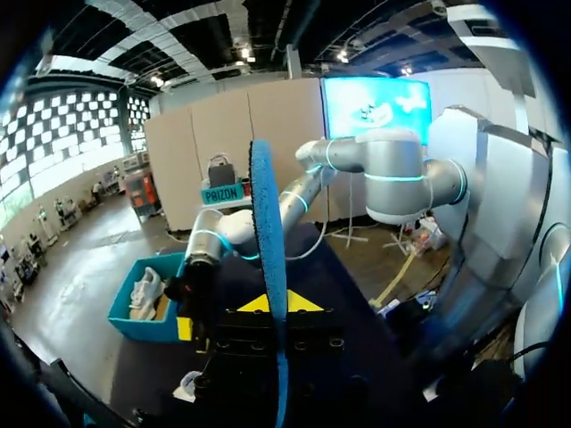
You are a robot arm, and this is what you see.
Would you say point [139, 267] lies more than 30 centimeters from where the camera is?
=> Yes.
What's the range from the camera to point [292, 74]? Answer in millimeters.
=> 4819 millimeters.
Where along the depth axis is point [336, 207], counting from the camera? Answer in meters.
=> 2.365 meters.
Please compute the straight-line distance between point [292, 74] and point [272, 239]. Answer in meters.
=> 6.672 meters.
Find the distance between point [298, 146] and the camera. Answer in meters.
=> 1.969 meters.
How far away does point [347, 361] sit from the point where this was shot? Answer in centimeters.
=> 39.6 centimeters.
